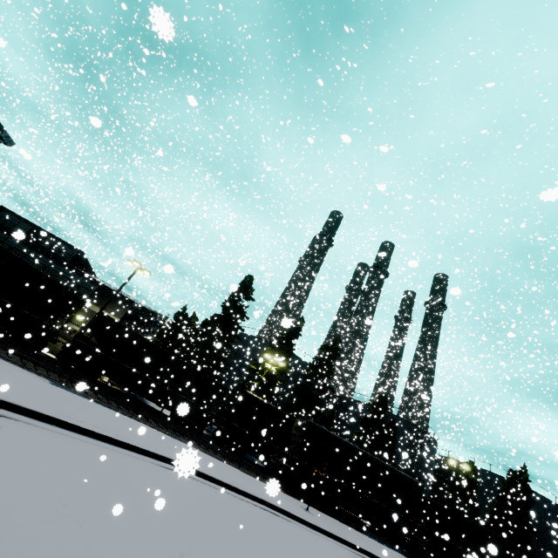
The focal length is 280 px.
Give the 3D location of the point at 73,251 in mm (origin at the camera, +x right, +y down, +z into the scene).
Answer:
(-24332, -3255, 33062)

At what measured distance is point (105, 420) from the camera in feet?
37.0

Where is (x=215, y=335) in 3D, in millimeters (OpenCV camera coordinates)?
(-8071, 7181, 35625)

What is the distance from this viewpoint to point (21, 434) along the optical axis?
21.8ft

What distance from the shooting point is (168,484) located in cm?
891

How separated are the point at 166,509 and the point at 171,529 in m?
1.03

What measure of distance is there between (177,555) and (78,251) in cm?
3637

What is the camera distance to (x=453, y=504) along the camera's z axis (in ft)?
99.8

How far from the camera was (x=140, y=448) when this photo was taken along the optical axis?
1028 centimetres

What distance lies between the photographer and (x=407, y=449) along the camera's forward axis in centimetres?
3950

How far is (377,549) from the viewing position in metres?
16.1

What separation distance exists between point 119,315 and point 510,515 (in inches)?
2066

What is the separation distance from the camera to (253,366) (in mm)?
31984

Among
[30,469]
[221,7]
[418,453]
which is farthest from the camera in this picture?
[418,453]

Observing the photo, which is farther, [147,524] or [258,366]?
[258,366]

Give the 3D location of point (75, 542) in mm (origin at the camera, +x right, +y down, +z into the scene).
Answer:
(-2999, 3885, 4109)

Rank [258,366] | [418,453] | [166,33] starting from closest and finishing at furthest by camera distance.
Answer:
[166,33]
[258,366]
[418,453]

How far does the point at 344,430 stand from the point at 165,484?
40.4m

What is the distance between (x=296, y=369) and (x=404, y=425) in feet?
62.2

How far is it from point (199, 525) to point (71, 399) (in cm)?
802

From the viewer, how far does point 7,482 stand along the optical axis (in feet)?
15.1

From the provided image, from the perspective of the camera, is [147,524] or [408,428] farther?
[408,428]

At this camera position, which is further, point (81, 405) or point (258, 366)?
point (258, 366)
